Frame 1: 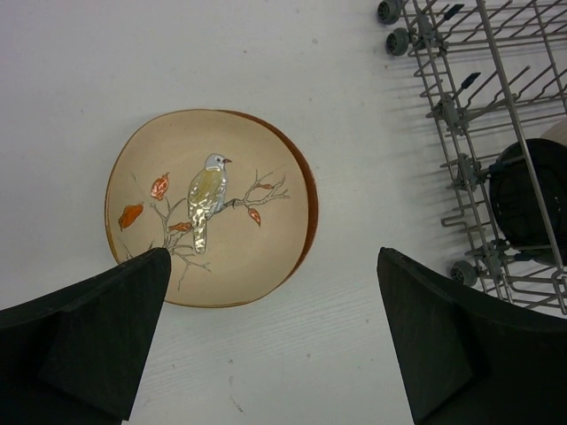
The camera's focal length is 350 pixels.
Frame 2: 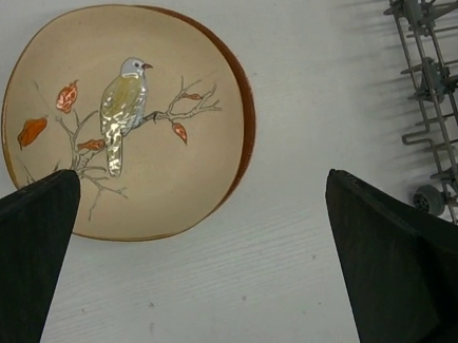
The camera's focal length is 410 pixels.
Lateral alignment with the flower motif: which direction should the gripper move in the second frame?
Left
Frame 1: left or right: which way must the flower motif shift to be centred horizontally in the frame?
Right
